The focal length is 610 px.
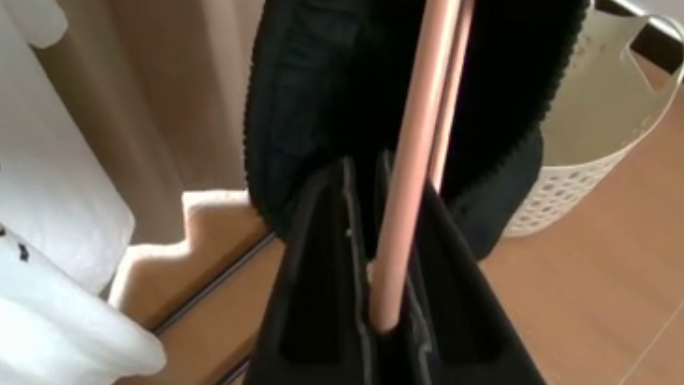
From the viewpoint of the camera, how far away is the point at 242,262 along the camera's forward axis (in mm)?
1215

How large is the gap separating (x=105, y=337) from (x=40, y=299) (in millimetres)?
148

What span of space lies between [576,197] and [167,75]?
0.75m

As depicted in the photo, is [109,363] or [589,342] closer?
[109,363]

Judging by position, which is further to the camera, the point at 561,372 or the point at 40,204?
the point at 561,372

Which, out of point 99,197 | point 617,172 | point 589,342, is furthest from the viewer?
point 617,172

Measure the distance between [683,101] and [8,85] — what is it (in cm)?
143.6

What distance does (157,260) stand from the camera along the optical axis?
1.22 meters

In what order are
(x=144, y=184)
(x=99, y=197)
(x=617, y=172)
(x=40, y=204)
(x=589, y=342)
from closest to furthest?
(x=40, y=204) < (x=99, y=197) < (x=144, y=184) < (x=589, y=342) < (x=617, y=172)

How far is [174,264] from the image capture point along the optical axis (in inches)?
48.00

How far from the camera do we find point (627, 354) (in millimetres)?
1139

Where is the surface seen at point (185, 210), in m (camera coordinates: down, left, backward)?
(0.037, 0.329, -1.273)

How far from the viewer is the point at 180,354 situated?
1.12 meters

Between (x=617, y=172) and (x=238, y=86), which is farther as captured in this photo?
(x=617, y=172)

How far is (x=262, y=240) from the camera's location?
4.061ft

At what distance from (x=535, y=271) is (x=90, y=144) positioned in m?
0.87

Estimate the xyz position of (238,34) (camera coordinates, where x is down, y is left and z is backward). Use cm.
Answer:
(-25.3, 16.6, -97.4)

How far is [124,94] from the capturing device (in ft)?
2.82

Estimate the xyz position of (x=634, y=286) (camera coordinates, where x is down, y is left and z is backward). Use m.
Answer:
(0.186, -0.577, -1.213)

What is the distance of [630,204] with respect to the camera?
131.4cm

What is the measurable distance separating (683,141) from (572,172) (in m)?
0.58

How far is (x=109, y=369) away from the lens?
740 mm

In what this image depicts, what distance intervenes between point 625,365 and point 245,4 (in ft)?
3.05
